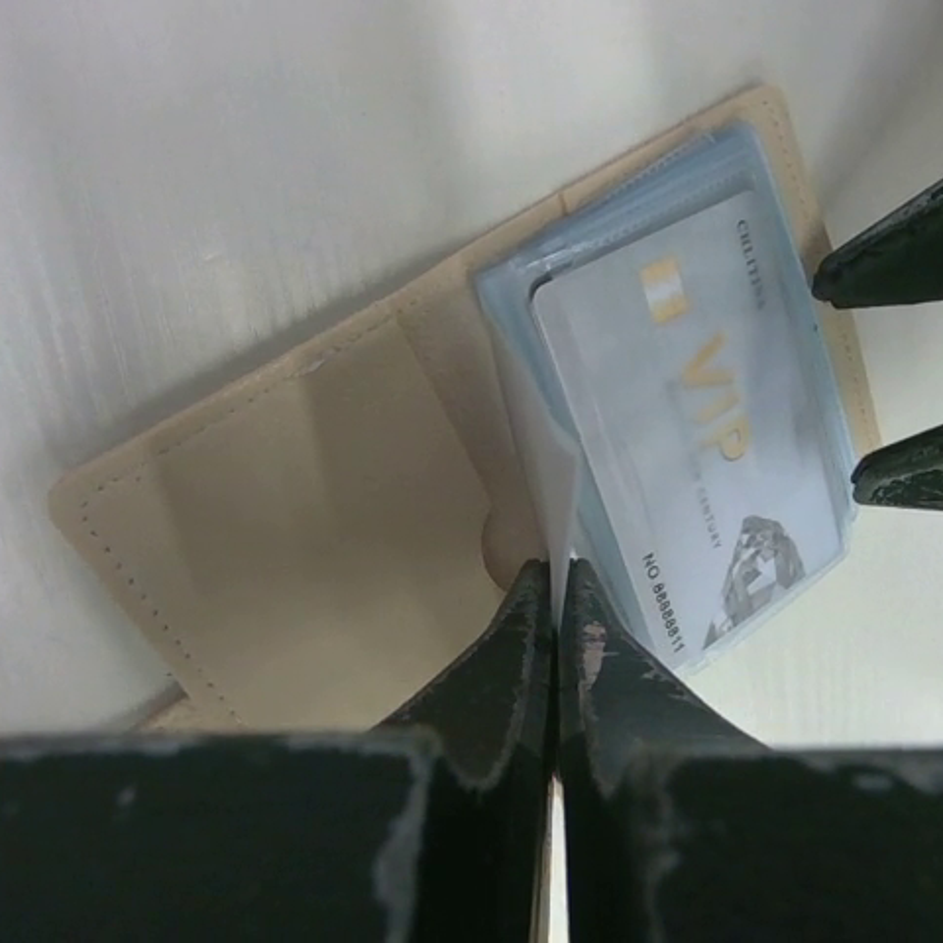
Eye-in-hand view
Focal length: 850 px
What's the real length of the pale credit card, longest dimension? Roughly is fine. Write numbers in words. Answer: eight centimetres
How far from the camera would you say the pale credit card is? Roughly is fine. Write numbers in words. Answer: sixteen centimetres
Tell me the distance from the viewpoint to the card holder. Roughly is fine. Write numbers in words. Answer: fourteen centimetres
Based on this photo, what's the distance between the pale credit card at (x=674, y=338) and the card holder at (x=297, y=529)? Roughly is fine. Write numbers in words. Answer: eight centimetres
